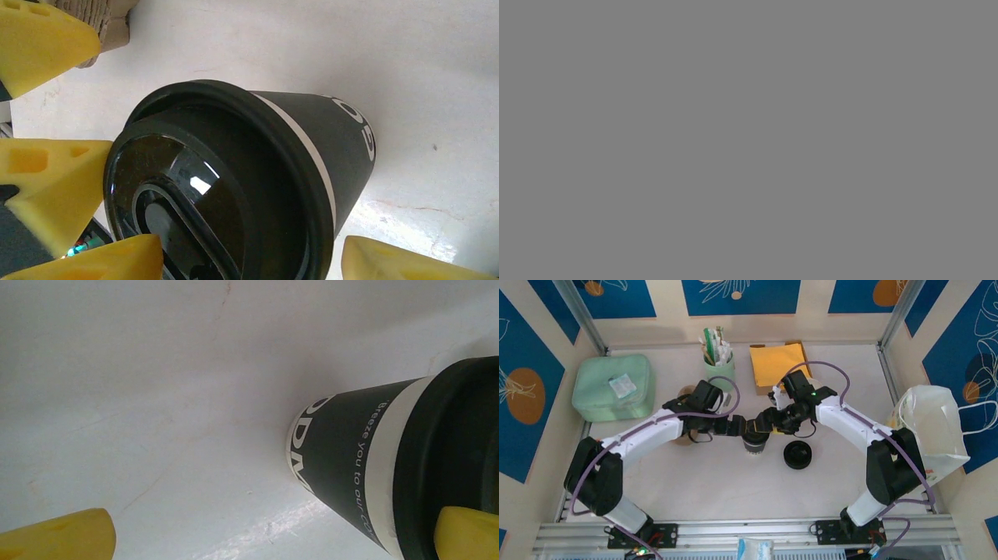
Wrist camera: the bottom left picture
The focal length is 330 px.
How far above or below the gripper's pointing line does the takeout coffee @ 359,454 sit in the in-hand camera?
Answer:
2 mm up
Align with the takeout coffee @ 359,454: left or right?
Answer:
Right
After going 20 mm forward, am I still short of the takeout coffee @ 359,454?
Answer:
Yes
